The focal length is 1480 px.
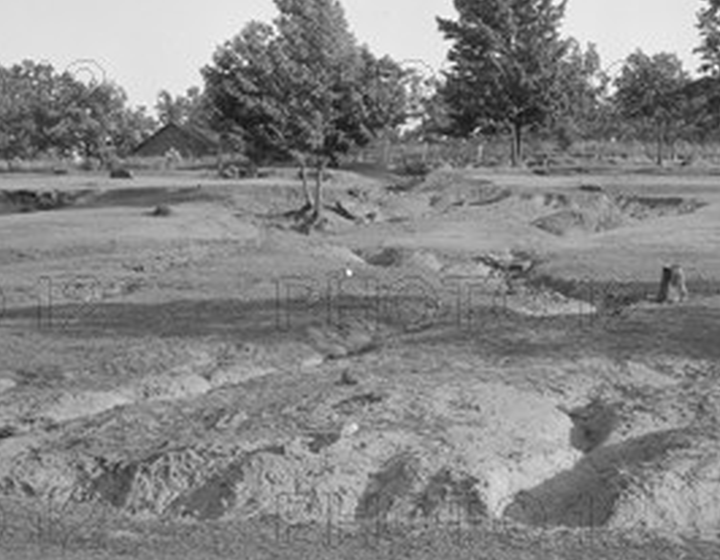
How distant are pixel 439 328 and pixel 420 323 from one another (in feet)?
4.08

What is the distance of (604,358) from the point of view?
20.7m

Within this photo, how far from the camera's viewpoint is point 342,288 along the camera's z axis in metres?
29.6

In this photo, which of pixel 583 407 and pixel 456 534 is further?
pixel 583 407

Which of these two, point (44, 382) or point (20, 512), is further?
point (44, 382)

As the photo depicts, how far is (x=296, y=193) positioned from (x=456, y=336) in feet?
108

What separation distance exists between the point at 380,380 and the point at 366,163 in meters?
61.0

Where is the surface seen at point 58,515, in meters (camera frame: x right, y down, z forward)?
(-3.13, 2.47, 16.06)

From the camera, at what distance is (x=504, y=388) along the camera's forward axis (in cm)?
1912

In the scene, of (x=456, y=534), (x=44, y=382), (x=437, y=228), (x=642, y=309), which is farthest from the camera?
(x=437, y=228)

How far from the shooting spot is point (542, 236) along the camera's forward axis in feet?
136

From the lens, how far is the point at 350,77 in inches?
2033

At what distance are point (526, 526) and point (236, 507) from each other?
3.13m

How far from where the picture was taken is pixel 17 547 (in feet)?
48.8

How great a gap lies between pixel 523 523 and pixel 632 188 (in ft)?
138

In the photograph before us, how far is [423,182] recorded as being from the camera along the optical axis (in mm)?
59976

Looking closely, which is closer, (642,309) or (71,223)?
(642,309)

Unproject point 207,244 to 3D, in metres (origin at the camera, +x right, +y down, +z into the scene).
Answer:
(-3.98, -0.93, 39.71)

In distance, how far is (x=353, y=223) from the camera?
4915 cm

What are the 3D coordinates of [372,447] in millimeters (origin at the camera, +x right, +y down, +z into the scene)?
(148, 1916, 17025)

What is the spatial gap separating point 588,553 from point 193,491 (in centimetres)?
467

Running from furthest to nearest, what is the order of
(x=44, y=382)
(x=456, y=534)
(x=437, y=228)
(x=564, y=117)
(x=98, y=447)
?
(x=564, y=117) > (x=437, y=228) > (x=44, y=382) > (x=98, y=447) > (x=456, y=534)

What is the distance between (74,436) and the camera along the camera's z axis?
60.0 feet
